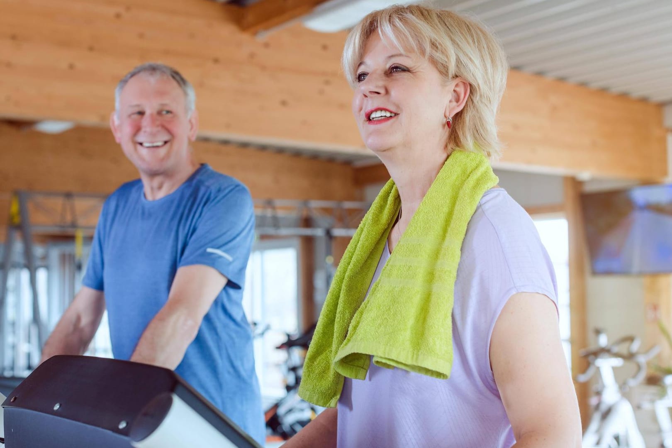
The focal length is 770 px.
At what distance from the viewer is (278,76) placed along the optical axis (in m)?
4.70

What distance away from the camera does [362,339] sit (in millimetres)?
1028

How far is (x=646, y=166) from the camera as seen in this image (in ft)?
23.0

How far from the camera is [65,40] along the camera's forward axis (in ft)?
13.3

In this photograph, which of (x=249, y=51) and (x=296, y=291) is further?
(x=296, y=291)

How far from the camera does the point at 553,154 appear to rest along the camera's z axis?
6.04 metres

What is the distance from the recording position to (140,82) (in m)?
1.97

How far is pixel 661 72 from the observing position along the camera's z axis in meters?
6.00

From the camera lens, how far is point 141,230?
1916mm

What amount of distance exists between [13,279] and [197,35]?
6865 mm

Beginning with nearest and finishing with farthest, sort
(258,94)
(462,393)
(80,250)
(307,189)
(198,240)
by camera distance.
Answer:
1. (462,393)
2. (198,240)
3. (258,94)
4. (80,250)
5. (307,189)

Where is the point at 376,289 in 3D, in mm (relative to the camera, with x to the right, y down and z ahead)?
(57, 91, 1073)

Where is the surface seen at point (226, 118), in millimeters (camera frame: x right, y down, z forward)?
(-633, -613, 4461)

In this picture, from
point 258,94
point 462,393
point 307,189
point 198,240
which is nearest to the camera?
point 462,393

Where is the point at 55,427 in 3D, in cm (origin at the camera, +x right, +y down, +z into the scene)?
(-30, 22, 82)

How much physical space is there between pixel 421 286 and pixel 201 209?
37.3 inches

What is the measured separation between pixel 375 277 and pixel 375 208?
0.14 meters

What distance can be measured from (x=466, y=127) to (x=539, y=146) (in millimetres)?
4974

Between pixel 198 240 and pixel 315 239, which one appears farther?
pixel 315 239

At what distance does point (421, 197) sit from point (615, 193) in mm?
6857

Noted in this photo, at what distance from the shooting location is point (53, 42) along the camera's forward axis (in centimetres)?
401

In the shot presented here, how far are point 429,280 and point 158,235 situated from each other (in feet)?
3.37

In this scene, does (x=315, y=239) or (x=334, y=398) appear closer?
(x=334, y=398)
